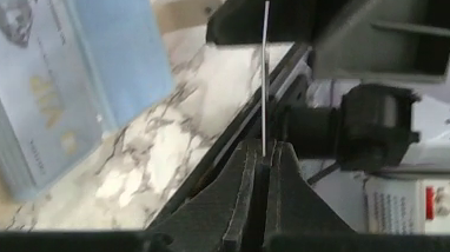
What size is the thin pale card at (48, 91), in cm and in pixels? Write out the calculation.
Real size ≈ 8.7 cm
Opposite edges: (10, 0), (78, 160)
Size in the image = √((78 - 10)² + (160 - 0)²) = 174 px
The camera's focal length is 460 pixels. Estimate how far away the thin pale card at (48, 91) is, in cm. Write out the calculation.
Distance from the camera = focal length × real size / size in the image = 460 × 8.7 / 174 = 23.0 cm
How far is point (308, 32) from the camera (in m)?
0.255
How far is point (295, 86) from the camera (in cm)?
58.3
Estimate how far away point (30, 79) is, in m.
0.218
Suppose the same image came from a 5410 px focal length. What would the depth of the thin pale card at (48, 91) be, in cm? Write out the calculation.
Distance from the camera = focal length × real size / size in the image = 5410 × 8.7 / 174 = 270.5 cm
